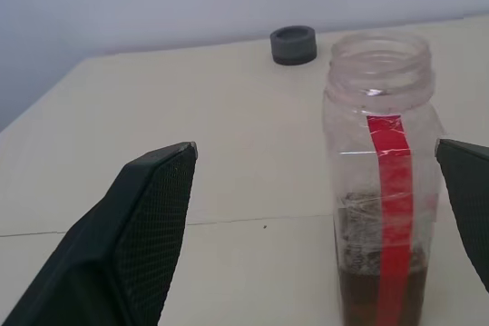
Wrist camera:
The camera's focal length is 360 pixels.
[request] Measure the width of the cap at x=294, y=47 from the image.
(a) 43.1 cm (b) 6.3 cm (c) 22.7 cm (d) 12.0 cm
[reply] b
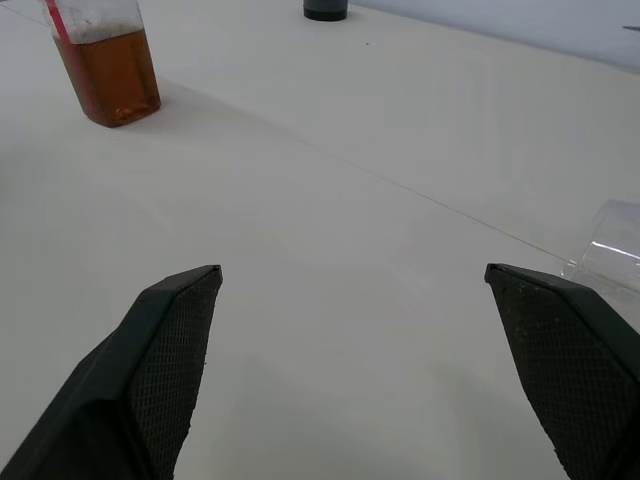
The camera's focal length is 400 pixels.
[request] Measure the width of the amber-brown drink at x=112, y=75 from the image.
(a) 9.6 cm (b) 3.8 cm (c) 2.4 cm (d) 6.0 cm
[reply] d
